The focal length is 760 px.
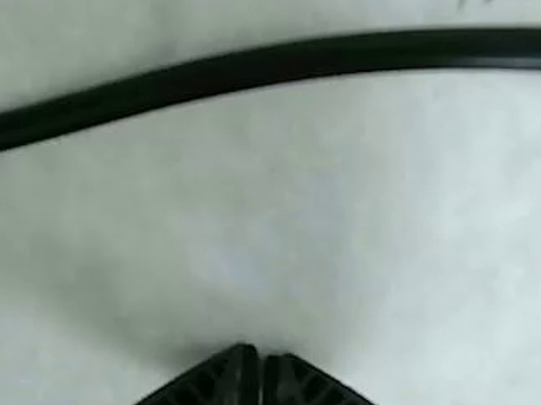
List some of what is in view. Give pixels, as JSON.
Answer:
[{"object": "black cable", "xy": [253, 54]}]

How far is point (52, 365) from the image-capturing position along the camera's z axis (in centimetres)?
12.2

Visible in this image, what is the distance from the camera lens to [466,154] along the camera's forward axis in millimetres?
104

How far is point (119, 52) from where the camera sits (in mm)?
102

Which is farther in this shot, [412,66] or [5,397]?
[5,397]

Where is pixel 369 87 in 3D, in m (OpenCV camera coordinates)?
(0.013, -0.015, 0.102)

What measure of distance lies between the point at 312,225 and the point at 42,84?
0.042 m

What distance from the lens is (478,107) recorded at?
0.334 feet

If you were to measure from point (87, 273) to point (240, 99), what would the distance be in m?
0.036

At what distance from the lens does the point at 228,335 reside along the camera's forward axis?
11.8 cm

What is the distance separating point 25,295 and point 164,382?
0.026m

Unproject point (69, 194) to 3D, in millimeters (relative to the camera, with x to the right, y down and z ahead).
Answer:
(-29, -1, 110)

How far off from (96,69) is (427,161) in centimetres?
4.6

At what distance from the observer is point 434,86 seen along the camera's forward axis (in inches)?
3.98

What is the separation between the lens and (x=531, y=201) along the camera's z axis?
0.349ft

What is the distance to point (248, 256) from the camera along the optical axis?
11.2 centimetres
